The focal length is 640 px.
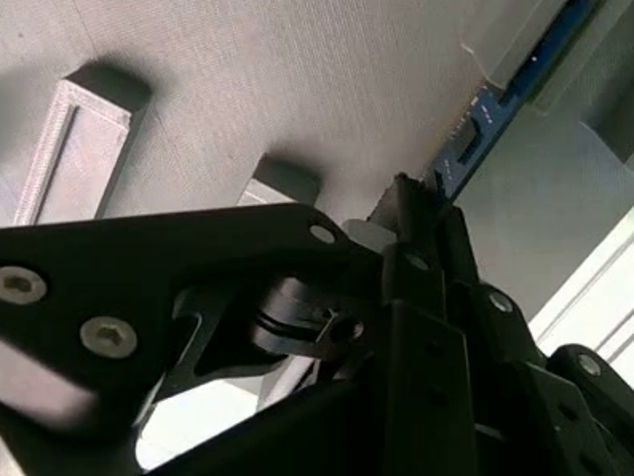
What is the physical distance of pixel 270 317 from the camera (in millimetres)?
111

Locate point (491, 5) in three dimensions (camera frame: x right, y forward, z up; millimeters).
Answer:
(39, 140, 52)

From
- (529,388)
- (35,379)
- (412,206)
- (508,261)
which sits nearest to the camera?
(35,379)

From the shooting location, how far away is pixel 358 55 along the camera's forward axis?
0.149 meters

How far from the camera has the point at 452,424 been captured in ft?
0.258

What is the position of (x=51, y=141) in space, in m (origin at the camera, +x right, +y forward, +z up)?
(-0.062, 0.154, 0.022)

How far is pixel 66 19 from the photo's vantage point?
152 mm

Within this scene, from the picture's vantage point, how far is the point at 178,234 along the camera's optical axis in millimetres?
98

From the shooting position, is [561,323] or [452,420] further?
[561,323]

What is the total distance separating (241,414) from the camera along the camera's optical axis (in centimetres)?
21.6

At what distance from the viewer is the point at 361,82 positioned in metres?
0.152

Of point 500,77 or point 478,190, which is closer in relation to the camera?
point 500,77

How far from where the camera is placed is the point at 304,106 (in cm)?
15.6

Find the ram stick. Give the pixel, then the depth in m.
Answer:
(524, 77), 0.125 m

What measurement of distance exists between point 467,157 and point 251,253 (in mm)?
65

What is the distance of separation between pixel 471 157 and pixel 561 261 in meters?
0.049

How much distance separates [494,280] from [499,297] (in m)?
0.049
